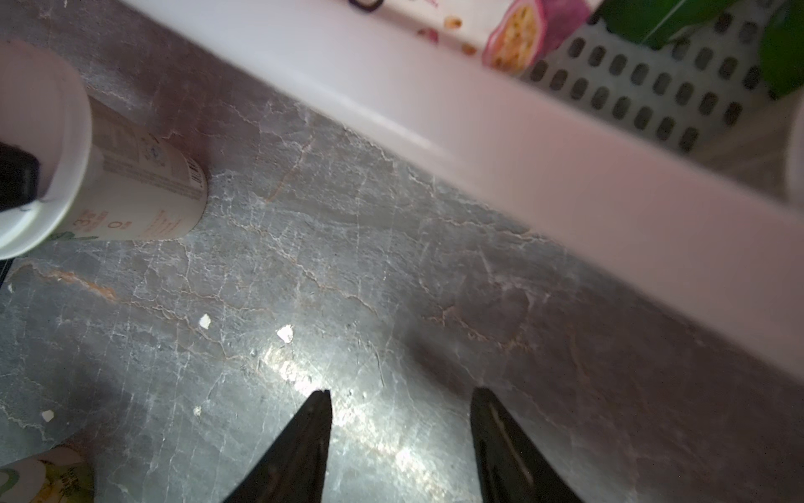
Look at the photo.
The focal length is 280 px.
how far is the hand from the wide Chobani yogurt cup at (x=121, y=187) at the finger tips -> 5.4 inches.
